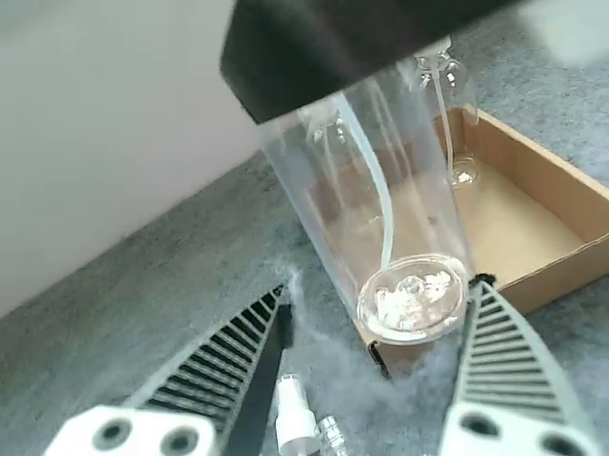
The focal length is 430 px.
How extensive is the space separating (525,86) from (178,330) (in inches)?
14.18

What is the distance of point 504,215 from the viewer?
0.292 metres

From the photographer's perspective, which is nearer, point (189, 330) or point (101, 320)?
point (189, 330)

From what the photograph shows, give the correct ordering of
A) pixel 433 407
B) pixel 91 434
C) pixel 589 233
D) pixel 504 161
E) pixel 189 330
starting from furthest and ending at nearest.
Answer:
1. pixel 189 330
2. pixel 504 161
3. pixel 589 233
4. pixel 433 407
5. pixel 91 434

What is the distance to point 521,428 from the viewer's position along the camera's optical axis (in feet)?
0.232

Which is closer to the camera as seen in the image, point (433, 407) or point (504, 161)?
point (433, 407)

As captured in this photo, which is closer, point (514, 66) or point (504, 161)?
point (504, 161)

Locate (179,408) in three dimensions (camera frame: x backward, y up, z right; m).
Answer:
(-0.084, -0.036, -0.024)

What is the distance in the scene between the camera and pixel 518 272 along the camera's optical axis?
26.0 cm

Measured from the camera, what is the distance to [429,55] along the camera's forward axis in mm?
259

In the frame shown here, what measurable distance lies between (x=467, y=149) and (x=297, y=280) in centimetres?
16.8

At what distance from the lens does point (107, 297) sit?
1.299ft

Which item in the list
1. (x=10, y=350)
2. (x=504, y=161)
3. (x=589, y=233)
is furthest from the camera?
(x=10, y=350)

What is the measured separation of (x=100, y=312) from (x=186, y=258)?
0.289 ft

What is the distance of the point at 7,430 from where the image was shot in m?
0.329

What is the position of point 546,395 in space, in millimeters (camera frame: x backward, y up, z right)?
(-78, -30, 44)

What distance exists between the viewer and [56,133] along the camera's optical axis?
1.257 feet

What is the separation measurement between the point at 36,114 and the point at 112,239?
0.140 metres

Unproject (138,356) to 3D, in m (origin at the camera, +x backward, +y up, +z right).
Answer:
(-0.331, -0.100, -0.127)

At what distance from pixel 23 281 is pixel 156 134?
0.655 ft

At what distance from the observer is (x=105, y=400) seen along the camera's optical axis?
313 mm

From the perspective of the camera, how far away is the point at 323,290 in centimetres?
30.8

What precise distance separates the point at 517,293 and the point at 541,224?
7.7 cm
